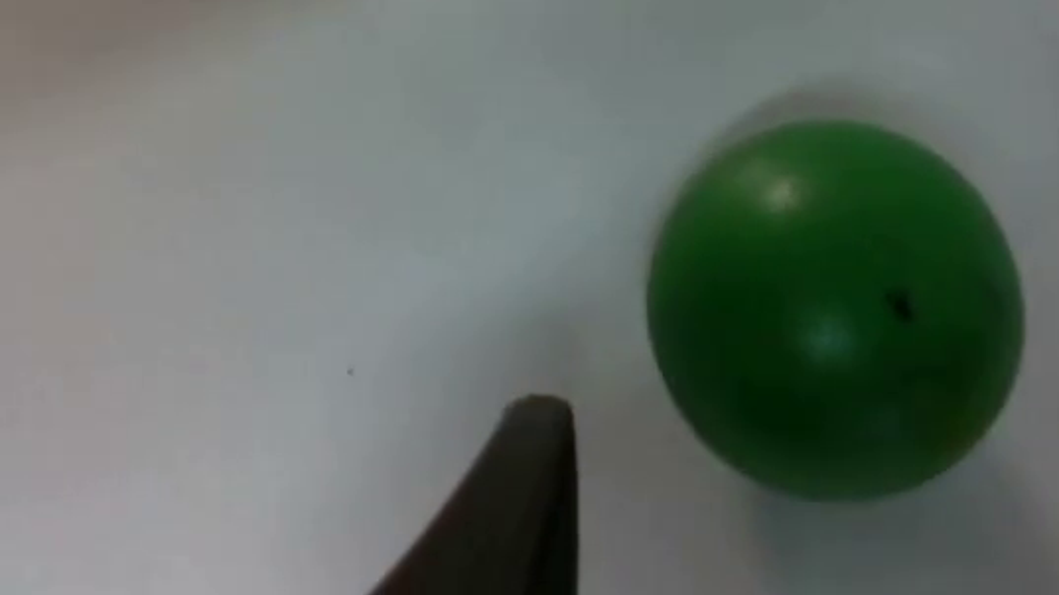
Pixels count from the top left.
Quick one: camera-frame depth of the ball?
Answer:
approx. 12.3 centimetres
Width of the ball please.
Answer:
approx. 4.1 centimetres
